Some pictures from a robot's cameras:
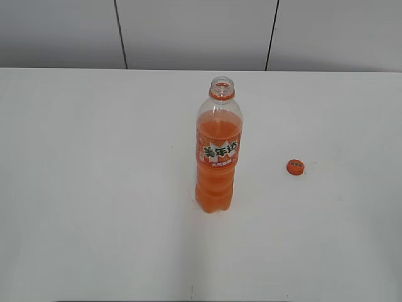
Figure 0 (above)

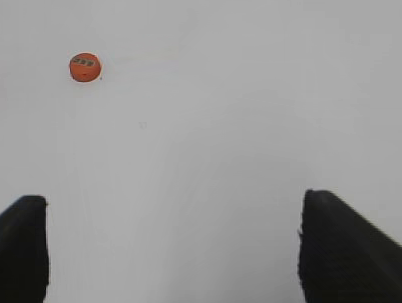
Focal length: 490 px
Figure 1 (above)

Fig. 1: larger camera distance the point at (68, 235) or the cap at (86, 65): the cap at (86, 65)
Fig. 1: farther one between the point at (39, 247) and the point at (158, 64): the point at (158, 64)
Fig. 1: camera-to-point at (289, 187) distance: 406 mm
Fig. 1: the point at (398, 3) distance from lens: 537 mm
